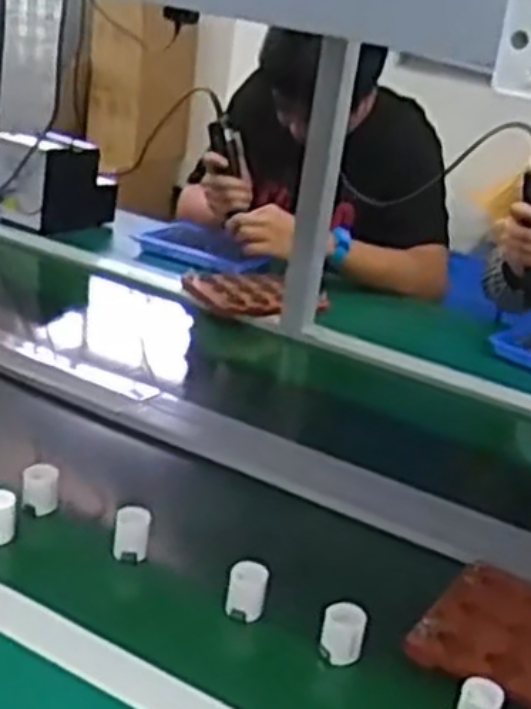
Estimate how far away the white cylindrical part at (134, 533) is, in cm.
82.6
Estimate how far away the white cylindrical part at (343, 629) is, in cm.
74.0
